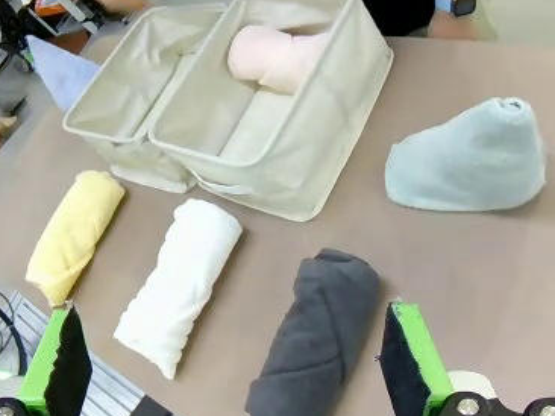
1. How much jaw opening does the white roll at pixel x=167, y=304 require?
Around 0.076 m
2. Distance between the dark grey towel at pixel x=319, y=342 and the teal towel at pixel x=476, y=163 please
Around 0.229 m
3. How far is the dark grey towel at pixel x=319, y=342 from where the picture was taken?
Around 0.519 m
4. Estimate the actual length of the white roll at pixel x=167, y=304.
Around 0.208 m
